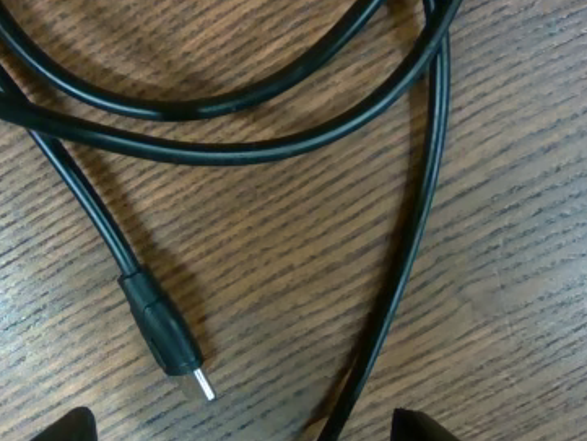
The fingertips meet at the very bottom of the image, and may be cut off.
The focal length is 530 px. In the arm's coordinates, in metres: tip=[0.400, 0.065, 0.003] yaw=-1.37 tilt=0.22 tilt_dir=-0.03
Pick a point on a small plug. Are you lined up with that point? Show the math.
Small plug: pixel (163, 337)
Going straight down, the gripper lands at: (247, 396)
Offset right in the picture ≈ -0.016 m
Offset up in the picture ≈ 0.016 m
Picture right, in the arm's axes = (cos(yaw), sin(yaw)) = (cos(-1.37), sin(-1.37)) = (0.199, -0.980)
Picture up, in the arm's axes = (-sin(yaw), cos(yaw)) = (0.980, 0.199)
Move = offset right × picture right + offset up × picture up = -0.016 × (0.199, -0.980) + 0.016 × (0.980, 0.199) = (0.012, 0.019) m
Goal = tip + move = (0.400, 0.065) + (0.012, 0.019) = (0.412, 0.084) m
Distance to move = √(0.012² + 0.019²) = 0.022 m
Lined up (within 0.02 m)? 0.022 ≥ 0.02, so no
